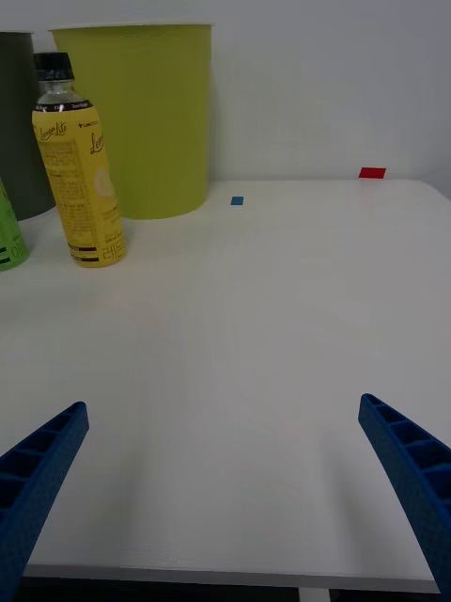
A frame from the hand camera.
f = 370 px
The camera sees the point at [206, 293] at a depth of 0.38m.
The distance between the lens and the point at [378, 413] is 0.13m.
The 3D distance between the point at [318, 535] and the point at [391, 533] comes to 0.04m.
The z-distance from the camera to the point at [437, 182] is 0.67m.
